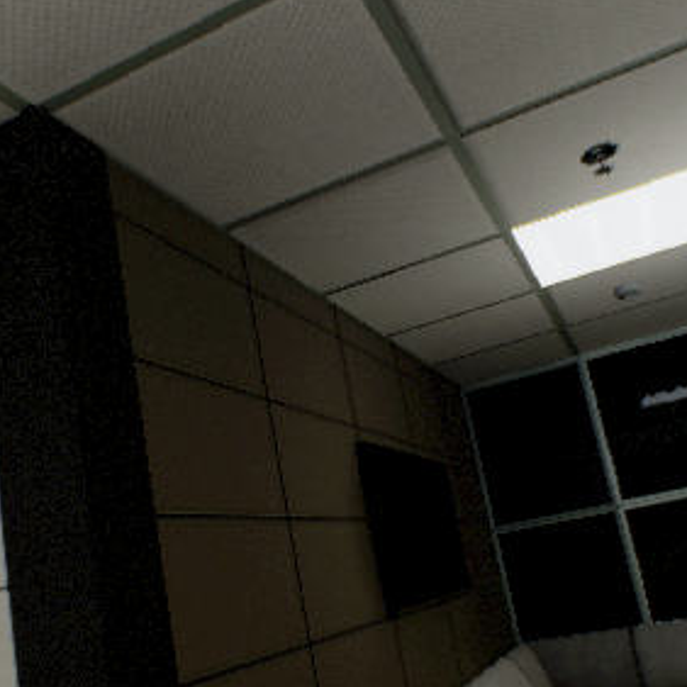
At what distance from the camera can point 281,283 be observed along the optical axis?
374 cm

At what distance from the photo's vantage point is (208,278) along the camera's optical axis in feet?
10.0

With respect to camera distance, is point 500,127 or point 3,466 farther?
point 500,127

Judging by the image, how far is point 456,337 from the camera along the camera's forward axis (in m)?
5.36

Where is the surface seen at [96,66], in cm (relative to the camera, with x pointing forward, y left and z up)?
(223, 68, 74)

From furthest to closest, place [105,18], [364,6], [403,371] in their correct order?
[403,371], [364,6], [105,18]

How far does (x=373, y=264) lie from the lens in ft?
12.8

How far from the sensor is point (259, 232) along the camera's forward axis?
334 cm

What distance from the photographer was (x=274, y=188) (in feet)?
9.93

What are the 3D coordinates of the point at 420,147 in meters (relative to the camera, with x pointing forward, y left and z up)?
(2.98, -0.28, 0.70)

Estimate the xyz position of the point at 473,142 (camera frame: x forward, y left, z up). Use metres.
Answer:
(3.00, -0.48, 0.72)

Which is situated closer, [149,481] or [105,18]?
[105,18]

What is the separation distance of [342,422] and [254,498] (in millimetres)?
1142

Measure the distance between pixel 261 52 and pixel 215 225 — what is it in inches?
40.5

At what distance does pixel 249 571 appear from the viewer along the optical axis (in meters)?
2.68

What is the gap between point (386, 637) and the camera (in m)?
3.66

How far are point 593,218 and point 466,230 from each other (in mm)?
650

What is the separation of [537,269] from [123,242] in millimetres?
2546

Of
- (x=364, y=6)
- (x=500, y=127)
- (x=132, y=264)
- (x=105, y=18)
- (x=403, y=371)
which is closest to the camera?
(x=105, y=18)

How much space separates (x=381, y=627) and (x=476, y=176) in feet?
6.89

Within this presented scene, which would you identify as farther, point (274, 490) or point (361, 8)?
point (274, 490)

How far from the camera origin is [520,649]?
5789 millimetres

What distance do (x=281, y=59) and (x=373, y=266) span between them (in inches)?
65.4
